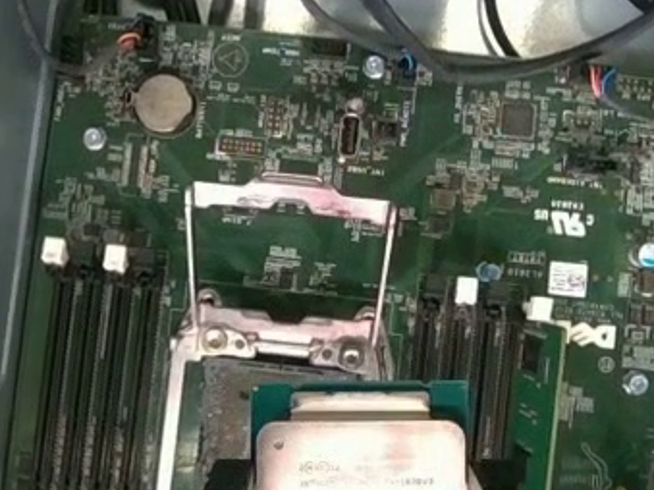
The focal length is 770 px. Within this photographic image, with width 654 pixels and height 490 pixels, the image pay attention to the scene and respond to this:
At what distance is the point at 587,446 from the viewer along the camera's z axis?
0.26 meters

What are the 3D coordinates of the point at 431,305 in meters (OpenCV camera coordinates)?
(0.035, 0.020, 0.258)

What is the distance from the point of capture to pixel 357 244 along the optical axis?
26.5cm

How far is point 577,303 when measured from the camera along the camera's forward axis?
10.42 inches

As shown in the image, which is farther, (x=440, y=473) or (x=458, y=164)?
(x=458, y=164)

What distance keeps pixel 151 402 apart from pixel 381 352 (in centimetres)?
8.0

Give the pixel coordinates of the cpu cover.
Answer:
(288, 195)

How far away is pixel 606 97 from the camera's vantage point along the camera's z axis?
0.25 meters

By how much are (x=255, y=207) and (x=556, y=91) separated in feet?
0.37

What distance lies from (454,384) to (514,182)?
0.12 m

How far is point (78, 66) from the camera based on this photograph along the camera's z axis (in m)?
0.25

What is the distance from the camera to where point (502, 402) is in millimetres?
259

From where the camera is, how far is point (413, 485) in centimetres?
15.3

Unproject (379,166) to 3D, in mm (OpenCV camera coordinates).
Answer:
(18, -27, 265)

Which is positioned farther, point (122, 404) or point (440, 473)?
point (122, 404)

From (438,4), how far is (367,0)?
0.238 ft

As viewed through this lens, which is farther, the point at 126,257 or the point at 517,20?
the point at 517,20

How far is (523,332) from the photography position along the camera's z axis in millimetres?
252
